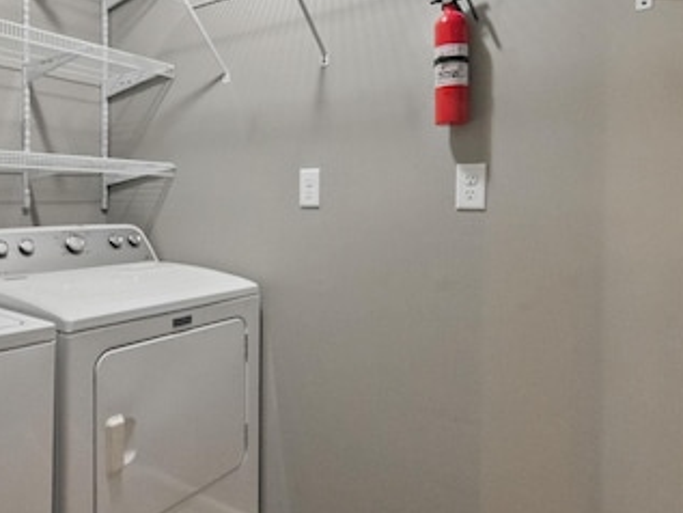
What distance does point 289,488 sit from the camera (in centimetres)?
193

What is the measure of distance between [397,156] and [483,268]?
399 millimetres

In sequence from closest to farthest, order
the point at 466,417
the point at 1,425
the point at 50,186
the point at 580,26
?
the point at 1,425 → the point at 580,26 → the point at 466,417 → the point at 50,186

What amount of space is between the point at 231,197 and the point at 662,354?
4.35ft

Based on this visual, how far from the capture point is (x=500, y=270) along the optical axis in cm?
154

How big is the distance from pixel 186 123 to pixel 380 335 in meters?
1.09

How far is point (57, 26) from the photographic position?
200 centimetres

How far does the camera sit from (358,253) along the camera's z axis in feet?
5.69

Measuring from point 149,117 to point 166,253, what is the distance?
583mm

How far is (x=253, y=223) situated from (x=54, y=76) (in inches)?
42.0

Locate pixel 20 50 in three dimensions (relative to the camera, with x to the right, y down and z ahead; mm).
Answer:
(-1255, -804, 1858)

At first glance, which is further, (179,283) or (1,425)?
(179,283)

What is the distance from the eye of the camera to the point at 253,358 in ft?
6.12

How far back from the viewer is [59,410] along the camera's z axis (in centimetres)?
124

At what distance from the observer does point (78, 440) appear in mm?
1259

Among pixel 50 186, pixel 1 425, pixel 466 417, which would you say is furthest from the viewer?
pixel 50 186

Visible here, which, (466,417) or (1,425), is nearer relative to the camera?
(1,425)

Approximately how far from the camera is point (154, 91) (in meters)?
2.12

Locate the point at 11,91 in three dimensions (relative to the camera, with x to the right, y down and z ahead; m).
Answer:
(-1.29, -0.64, 1.87)

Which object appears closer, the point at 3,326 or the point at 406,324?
the point at 3,326

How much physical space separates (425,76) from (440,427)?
1.00 m

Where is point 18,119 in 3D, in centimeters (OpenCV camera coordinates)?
(-128, -54, 190)

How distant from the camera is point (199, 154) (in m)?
2.01
